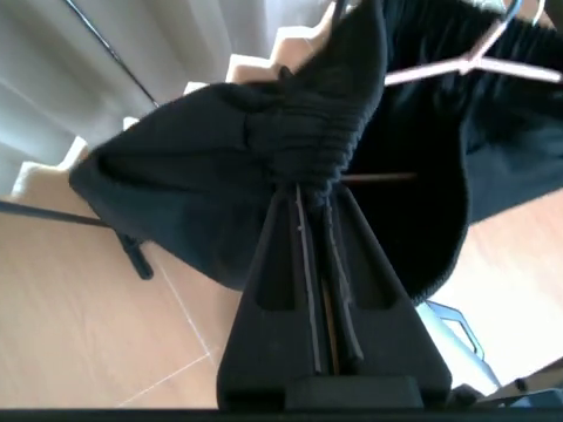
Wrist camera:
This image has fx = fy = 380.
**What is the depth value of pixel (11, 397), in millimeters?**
1180 mm

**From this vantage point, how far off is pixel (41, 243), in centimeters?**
126.6 cm

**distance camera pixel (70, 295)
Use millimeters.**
1239 mm

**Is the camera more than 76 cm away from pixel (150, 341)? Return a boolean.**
True

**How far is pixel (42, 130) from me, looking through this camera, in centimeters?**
101.9 cm

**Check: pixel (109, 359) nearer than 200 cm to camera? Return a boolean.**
True

